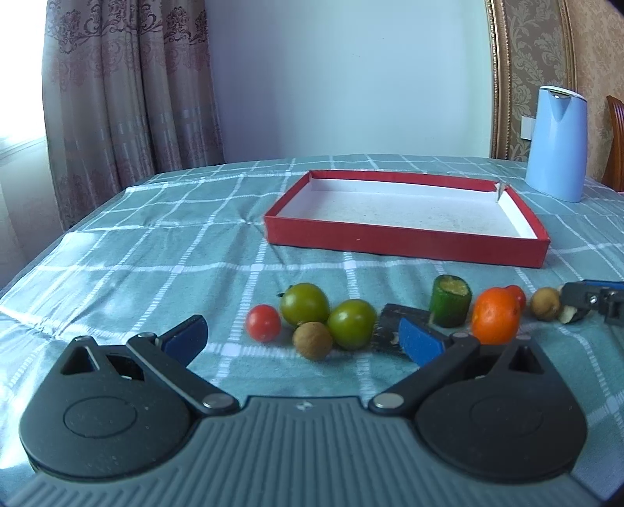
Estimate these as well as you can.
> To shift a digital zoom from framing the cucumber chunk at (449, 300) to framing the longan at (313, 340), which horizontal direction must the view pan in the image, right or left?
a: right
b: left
b
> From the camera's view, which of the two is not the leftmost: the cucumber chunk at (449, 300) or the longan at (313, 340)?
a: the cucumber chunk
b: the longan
a
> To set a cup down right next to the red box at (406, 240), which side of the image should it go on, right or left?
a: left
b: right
b
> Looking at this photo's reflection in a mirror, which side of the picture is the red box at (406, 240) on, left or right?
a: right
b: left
b
